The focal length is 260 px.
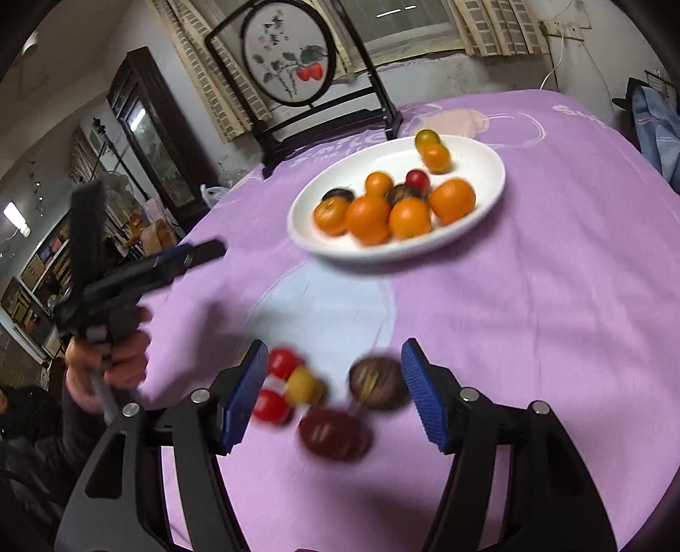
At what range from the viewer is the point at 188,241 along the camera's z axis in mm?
521

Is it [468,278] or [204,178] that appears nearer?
[468,278]

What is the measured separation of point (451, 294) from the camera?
0.586 ft

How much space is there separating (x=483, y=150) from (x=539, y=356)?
0.239 metres

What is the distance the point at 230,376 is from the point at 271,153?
0.675 m

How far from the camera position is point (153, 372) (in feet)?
0.893

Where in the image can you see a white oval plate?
[480,157]

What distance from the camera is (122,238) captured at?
2765 mm

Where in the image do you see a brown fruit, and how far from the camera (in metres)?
(377, 383), 0.139 metres

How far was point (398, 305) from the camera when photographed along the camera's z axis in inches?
7.72

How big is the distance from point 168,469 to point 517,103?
75.7cm

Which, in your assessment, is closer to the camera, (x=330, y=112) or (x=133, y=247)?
(x=330, y=112)

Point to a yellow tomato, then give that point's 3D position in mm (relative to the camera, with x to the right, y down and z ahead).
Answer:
[303,384], at (-22, 70, 159)

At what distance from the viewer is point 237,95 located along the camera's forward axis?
1.719 feet

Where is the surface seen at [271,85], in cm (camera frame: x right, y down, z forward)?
(-16.5, -48.7, 51.6)

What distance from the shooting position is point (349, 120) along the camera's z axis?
0.518m

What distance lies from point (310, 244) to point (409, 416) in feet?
0.550

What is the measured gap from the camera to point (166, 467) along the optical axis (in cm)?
15.8

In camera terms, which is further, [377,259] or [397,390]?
[377,259]

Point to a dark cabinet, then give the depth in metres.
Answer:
(149, 128), 1.177 metres

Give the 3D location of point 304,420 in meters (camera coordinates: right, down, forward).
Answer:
(-0.018, 0.079, 0.128)
